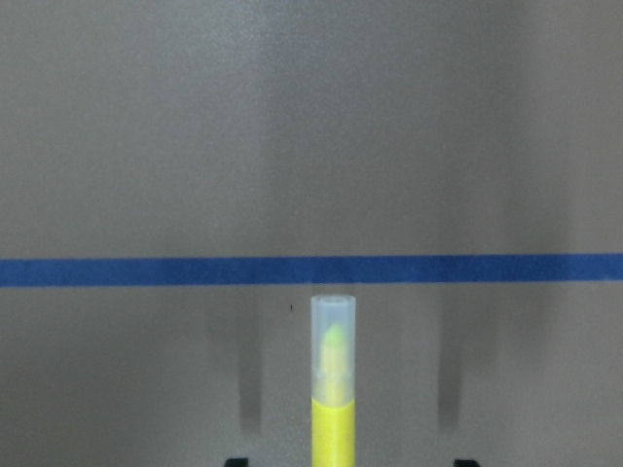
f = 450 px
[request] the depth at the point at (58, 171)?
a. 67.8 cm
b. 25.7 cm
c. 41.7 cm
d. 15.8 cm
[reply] d
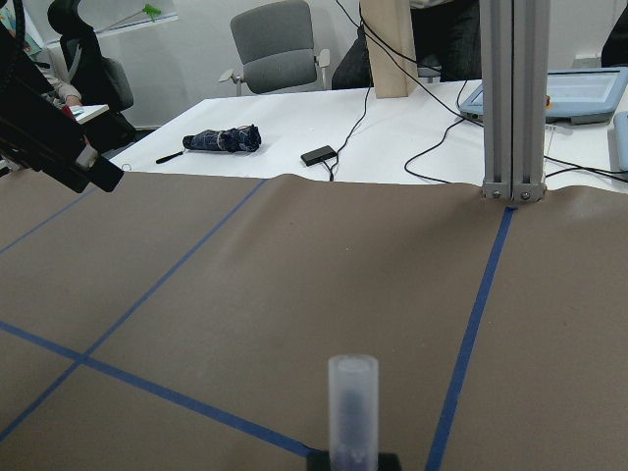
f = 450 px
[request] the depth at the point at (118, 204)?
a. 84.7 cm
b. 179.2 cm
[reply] a
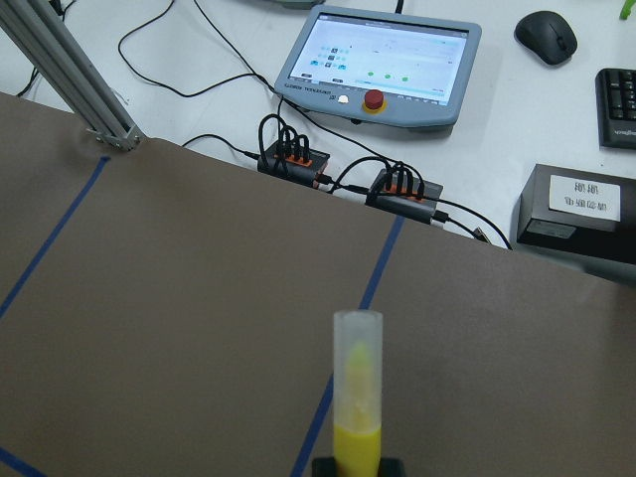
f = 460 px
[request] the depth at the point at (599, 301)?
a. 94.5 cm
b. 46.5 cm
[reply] b
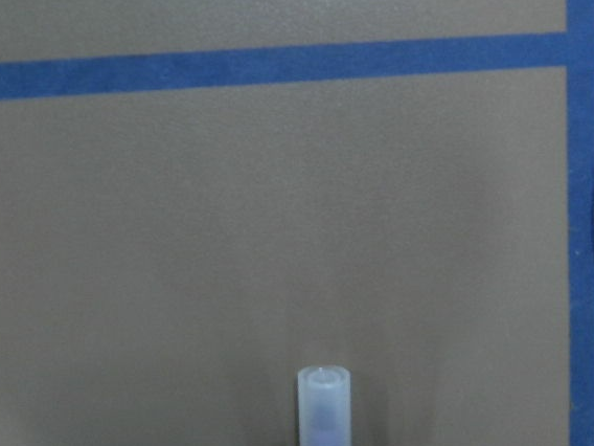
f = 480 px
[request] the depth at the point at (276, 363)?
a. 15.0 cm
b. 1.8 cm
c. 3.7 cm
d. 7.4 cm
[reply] a
